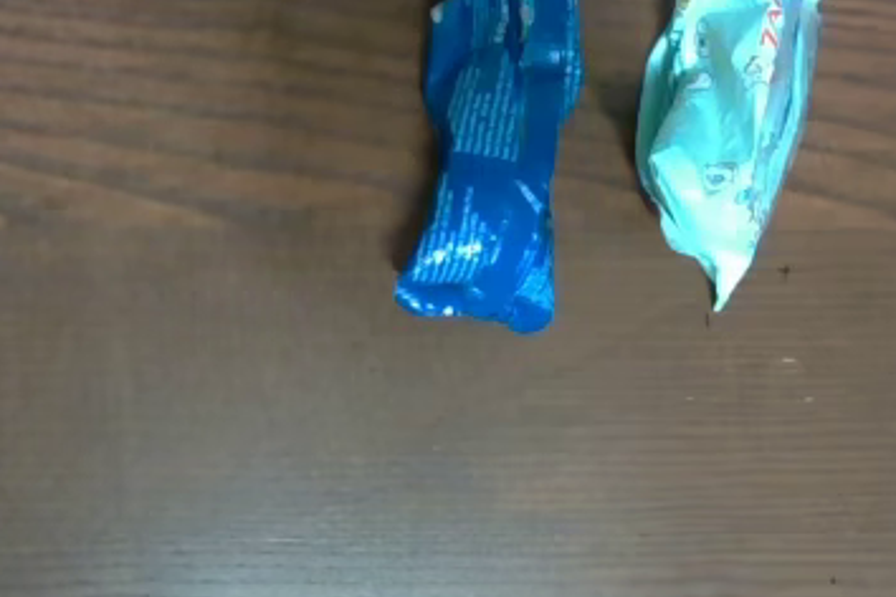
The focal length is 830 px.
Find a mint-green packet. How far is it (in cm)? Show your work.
Position in the image: (735, 51)
Endpoints: (640, 117), (796, 148)
Size in the image = sqrt((796 - 640)**2 + (148 - 117)**2) = 159 px
True size ~ 5.8 cm
Depth = focal length * true size / size in the image = 830 * 5.8 / 159 = 30.3 cm
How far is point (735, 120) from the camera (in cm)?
27.4
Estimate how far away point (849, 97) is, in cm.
32.7
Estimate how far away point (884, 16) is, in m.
0.33
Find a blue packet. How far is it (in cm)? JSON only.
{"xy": [504, 77], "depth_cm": 27.7}
